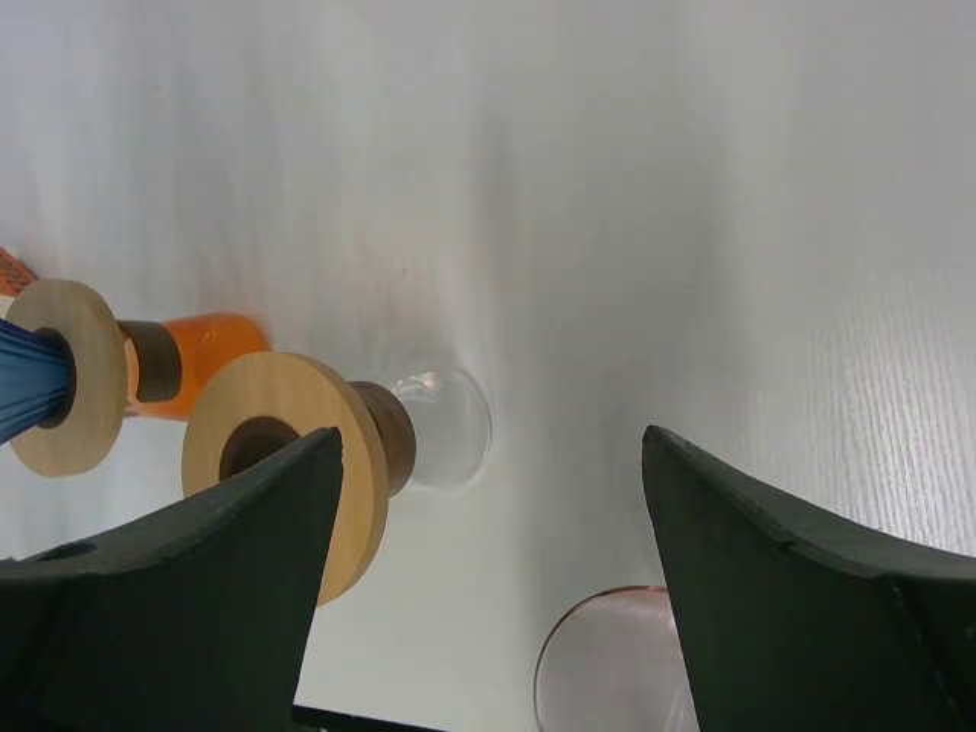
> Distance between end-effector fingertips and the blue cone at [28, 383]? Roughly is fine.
12 in
